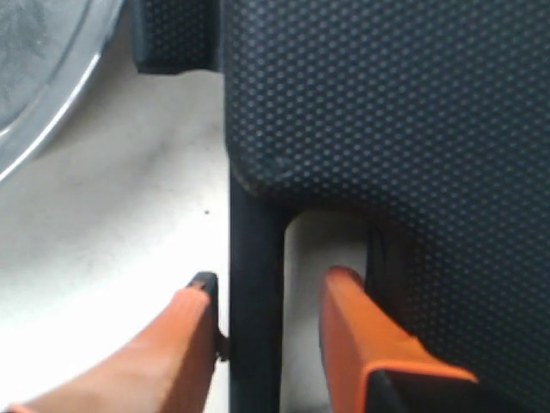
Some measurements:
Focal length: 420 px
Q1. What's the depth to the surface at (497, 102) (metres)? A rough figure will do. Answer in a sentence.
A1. In camera coordinates, the surface at (497, 102) has a depth of 0.09 m.

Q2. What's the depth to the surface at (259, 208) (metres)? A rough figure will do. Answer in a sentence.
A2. In camera coordinates, the surface at (259, 208) has a depth of 0.11 m.

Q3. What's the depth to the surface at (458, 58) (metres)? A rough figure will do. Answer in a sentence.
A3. In camera coordinates, the surface at (458, 58) has a depth of 0.09 m.

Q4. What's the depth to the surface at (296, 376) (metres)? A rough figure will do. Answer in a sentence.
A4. In camera coordinates, the surface at (296, 376) has a depth of 0.15 m.

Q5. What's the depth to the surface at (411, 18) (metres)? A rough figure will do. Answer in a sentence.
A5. In camera coordinates, the surface at (411, 18) has a depth of 0.09 m.

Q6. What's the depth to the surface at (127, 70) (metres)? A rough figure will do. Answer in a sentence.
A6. In camera coordinates, the surface at (127, 70) has a depth of 0.14 m.

